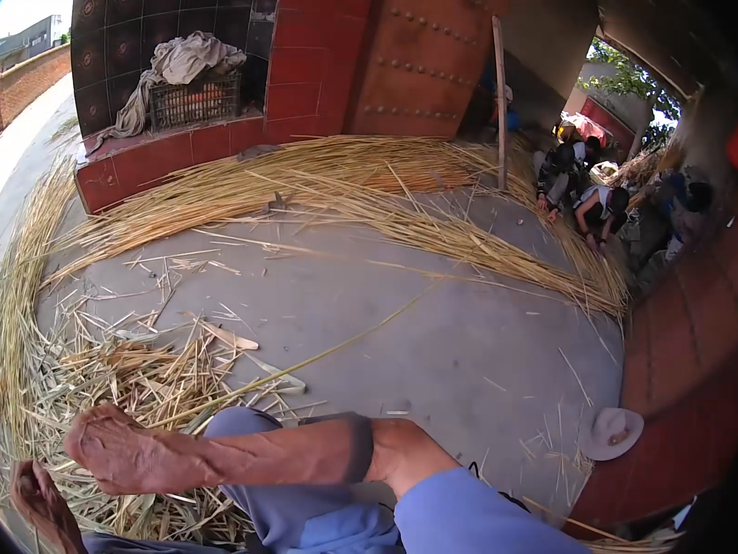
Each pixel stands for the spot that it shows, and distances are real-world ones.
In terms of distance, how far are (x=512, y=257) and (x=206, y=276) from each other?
131.3 centimetres

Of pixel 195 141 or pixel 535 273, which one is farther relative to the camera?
pixel 535 273

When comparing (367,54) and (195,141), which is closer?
(195,141)

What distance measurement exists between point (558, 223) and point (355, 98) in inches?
60.46

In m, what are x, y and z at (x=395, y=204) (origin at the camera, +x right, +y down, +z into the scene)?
(0.123, -0.331, 1.276)

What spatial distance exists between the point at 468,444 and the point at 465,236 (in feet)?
2.855

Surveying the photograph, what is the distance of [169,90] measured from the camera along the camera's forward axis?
73.2 centimetres

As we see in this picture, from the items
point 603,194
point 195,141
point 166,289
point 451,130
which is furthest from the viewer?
point 451,130

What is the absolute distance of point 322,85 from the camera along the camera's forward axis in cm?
116.7

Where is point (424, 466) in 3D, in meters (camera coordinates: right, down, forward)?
(0.057, 0.182, 0.226)

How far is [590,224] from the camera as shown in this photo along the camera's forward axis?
1472mm

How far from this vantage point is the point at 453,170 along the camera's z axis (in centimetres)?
160.6

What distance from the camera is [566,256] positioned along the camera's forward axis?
1.398 meters

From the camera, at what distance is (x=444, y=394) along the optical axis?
0.836 m

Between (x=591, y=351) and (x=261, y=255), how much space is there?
4.866 feet

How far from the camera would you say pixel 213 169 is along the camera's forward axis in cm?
105.9

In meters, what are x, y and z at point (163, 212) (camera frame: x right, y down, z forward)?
(-0.821, -0.252, 0.898)

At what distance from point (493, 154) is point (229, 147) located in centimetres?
199.9

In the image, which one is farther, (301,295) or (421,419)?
(301,295)

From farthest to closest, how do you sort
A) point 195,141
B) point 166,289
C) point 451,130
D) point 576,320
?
point 451,130 → point 576,320 → point 195,141 → point 166,289

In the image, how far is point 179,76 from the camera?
2.239 feet

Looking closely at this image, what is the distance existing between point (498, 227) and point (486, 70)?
1183 millimetres

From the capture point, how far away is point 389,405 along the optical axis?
2.562ft
